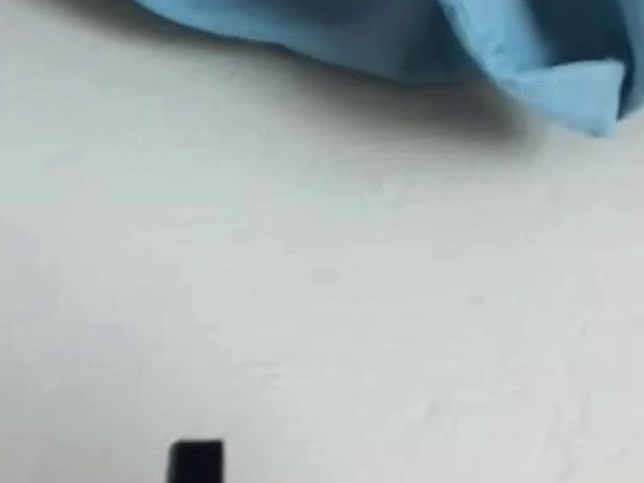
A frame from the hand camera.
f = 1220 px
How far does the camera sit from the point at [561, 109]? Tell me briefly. The point at [561, 109] lies at roughly 30.2 centimetres from the camera.
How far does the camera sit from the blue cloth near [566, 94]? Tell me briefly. The blue cloth near [566, 94] lies at roughly 29.8 centimetres from the camera.
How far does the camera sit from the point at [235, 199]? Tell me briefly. The point at [235, 199] lies at roughly 32.8 centimetres from the camera.
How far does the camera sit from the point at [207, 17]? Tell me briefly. The point at [207, 17] lies at roughly 34.4 centimetres from the camera.
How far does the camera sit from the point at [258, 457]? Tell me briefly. The point at [258, 457] lies at roughly 28.0 centimetres from the camera.
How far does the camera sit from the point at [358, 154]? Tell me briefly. The point at [358, 154] lies at roughly 33.9 centimetres from the camera.
